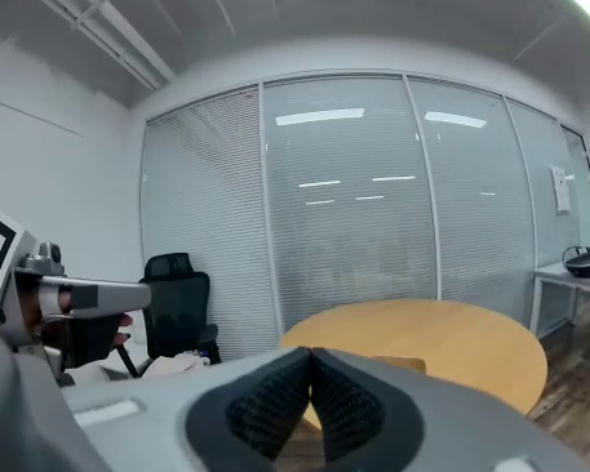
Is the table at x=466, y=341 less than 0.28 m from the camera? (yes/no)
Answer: no
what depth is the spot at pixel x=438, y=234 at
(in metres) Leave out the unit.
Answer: 1.11
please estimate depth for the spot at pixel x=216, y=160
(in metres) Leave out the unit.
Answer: 1.32
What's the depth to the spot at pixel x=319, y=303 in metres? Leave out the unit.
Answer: 1.21
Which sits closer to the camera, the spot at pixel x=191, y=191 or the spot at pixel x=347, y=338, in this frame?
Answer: spot at pixel x=347, y=338
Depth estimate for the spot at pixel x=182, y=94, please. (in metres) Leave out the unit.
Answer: 1.40
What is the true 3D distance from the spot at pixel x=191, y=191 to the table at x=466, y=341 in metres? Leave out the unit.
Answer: 1.75
